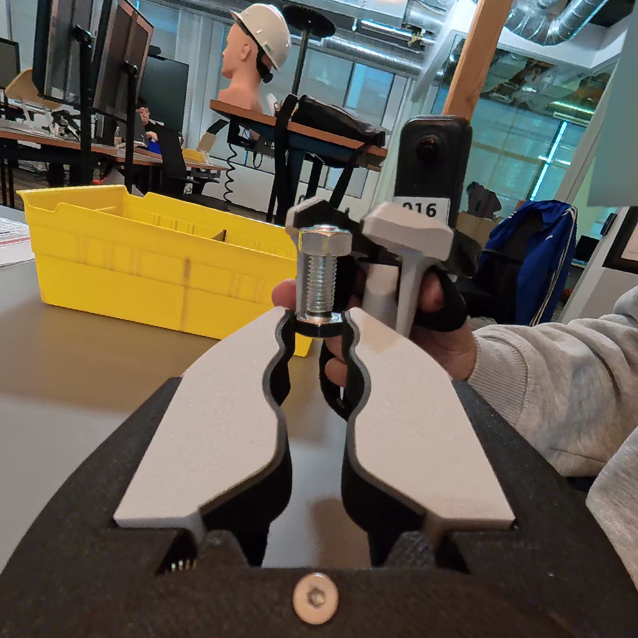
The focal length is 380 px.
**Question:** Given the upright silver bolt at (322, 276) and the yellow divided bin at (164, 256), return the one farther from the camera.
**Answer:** the yellow divided bin

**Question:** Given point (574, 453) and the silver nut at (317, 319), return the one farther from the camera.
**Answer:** point (574, 453)

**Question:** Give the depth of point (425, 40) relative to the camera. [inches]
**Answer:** approximately 191.7 in

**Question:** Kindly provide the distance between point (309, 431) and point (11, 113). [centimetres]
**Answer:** approximately 410.3 cm

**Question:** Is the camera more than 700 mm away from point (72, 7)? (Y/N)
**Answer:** Y

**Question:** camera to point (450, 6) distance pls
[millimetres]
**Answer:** approximately 3837 mm

